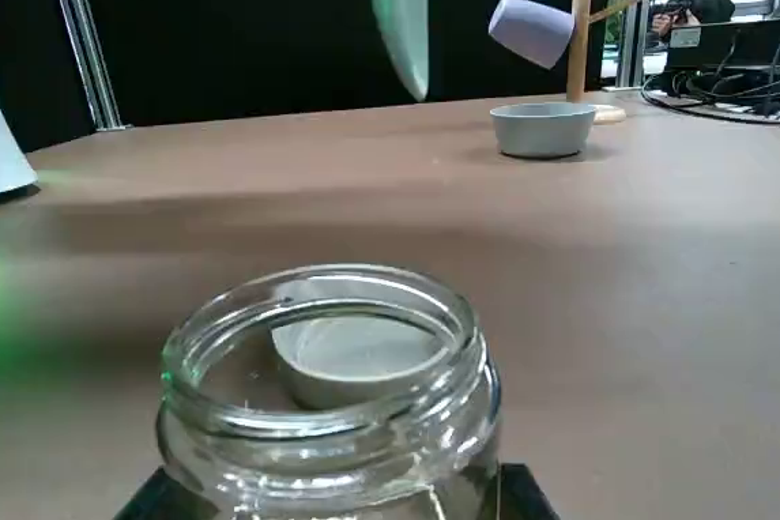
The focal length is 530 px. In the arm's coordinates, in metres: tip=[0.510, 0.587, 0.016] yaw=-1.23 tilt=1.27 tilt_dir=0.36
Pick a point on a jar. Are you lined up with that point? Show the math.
Jar: pixel (335, 501)
Where the gripper would land if lowered vertically: (353, 511)
Error right in the image ≈ 0.001 m
Error up in the image ≈ -0.037 m
Image right, in the arm's axes = (cos(yaw), sin(yaw)) = (cos(-1.23), sin(-1.23)) = (0.334, -0.942)
Image up, in the arm's axes = (-sin(yaw), cos(yaw)) = (0.942, 0.334)
Move = error right × image right + error up × image up = 0.001 × (0.334, -0.942) + (-0.037) × (0.942, 0.334) = (-0.035, -0.013) m
Goal = tip + move = (0.510, 0.587) + (-0.035, -0.013) = (0.475, 0.574) m
Distance to move = √((-0.035)² + (-0.013)²) = 0.037 m
Lined up (within 0.02 m)? 0.037 ≥ 0.02, so no
